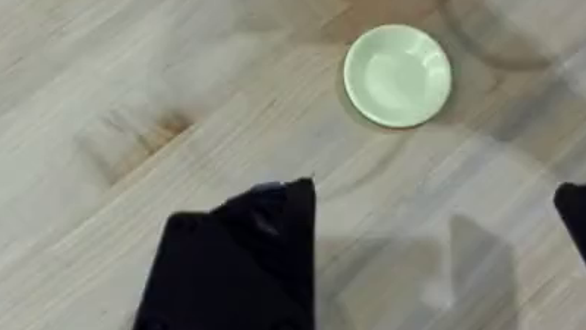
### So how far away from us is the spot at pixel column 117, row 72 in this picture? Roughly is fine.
about 0.40 metres

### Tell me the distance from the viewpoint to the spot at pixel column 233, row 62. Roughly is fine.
about 0.40 metres

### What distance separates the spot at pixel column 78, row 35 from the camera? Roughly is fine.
about 0.40 metres

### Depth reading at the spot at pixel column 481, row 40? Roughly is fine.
about 0.41 metres

